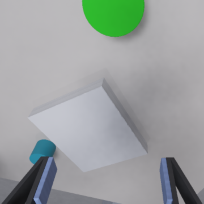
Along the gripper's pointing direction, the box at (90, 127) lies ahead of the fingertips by 18.0 centimeters.
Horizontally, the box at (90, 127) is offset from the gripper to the left.
